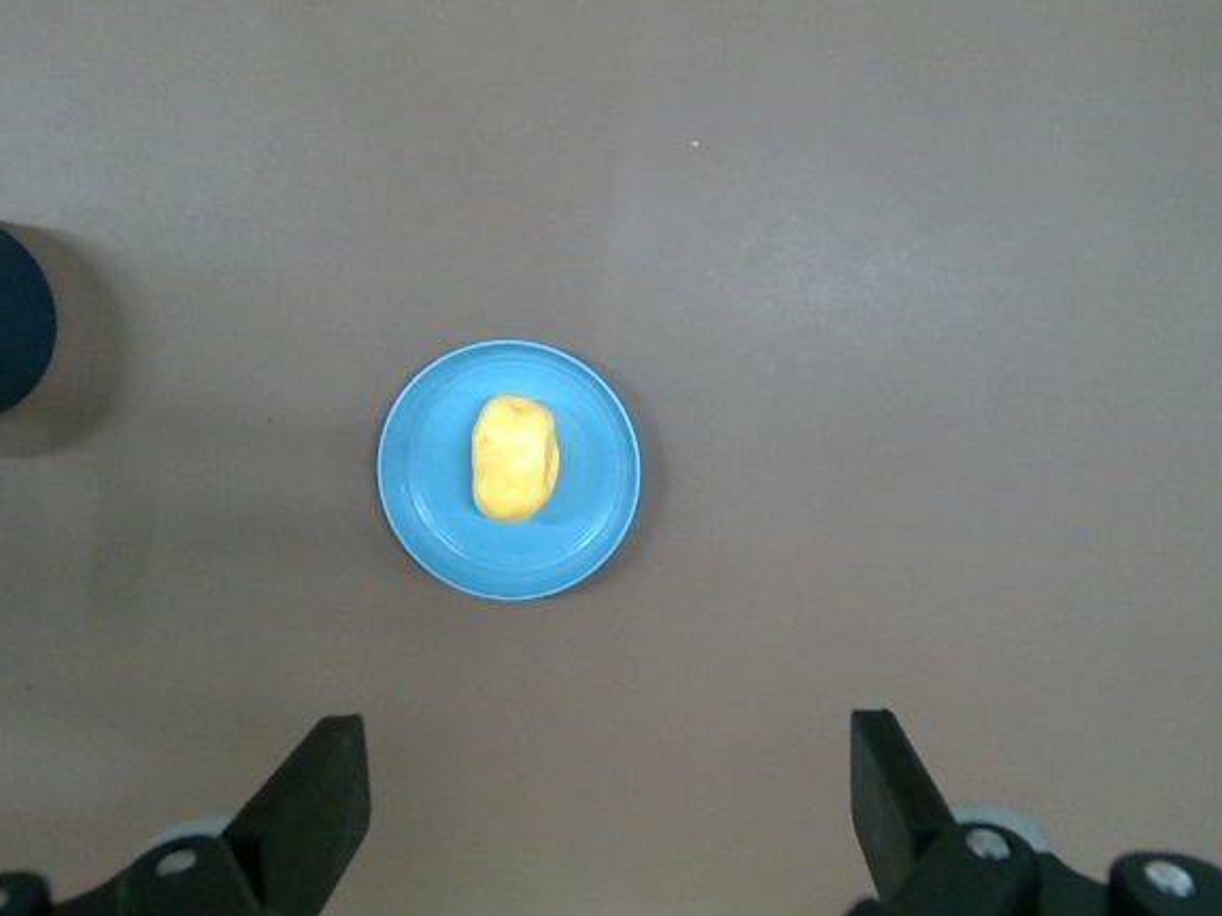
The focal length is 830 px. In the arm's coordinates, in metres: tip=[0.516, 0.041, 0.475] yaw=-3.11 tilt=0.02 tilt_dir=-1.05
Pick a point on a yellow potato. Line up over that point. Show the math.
Yellow potato: pixel (515, 451)
Spot straight below the gripper: (651, 446)
Error right in the image: about -0.096 m
Error up in the image: about 0.003 m
Image right, in the arm's axes = (cos(yaw), sin(yaw)) = (cos(-3.11), sin(-3.11)) = (-1.000, -0.032)
Image up, in the arm's axes = (-sin(yaw), cos(yaw)) = (0.032, -1.000)
Move = error right * image right + error up * image up = -0.096 * (-1.000, -0.032) + 0.003 * (0.032, -1.000) = (0.096, 0.000) m
Target = tip + move = (0.516, 0.041) + (0.096, 0.000) = (0.612, 0.041) m
Length of the move = sqrt(0.096^2 + 0.000^2) = 0.096 m
Lined up to begin with (within 0.02 m)? 0.096 >= 0.02, so no
